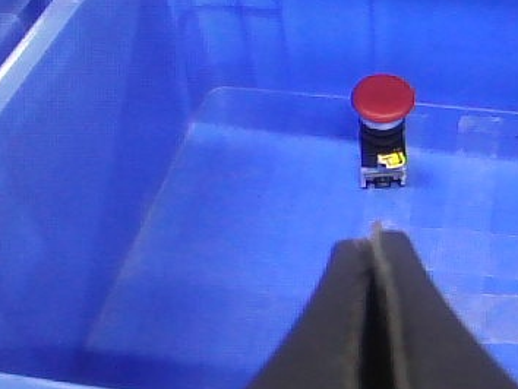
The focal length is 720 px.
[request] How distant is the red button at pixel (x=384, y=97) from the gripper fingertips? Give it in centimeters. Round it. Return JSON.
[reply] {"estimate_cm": 32}
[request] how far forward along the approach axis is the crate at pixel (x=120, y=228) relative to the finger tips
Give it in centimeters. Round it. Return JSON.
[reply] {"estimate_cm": 28}
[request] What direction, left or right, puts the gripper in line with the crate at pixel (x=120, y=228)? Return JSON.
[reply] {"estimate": "left"}
